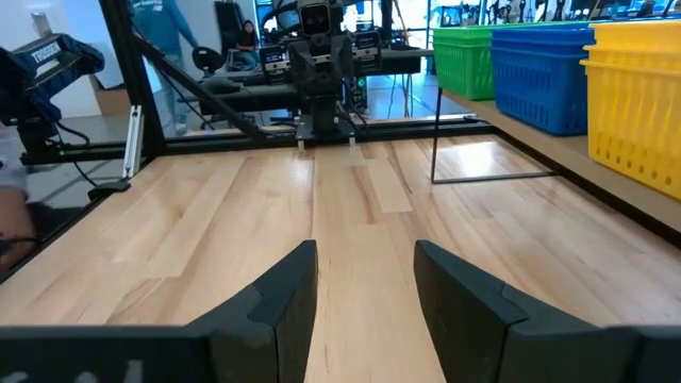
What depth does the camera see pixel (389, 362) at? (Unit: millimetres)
About 262 millimetres.
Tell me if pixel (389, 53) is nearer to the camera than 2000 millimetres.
yes
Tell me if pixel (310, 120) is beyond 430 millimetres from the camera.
yes
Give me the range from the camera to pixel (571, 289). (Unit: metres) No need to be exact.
Looks like 0.32 metres.
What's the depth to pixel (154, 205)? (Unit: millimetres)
It's 513 millimetres away.
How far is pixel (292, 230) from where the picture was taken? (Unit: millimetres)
The camera is 434 millimetres from pixel (292, 230).
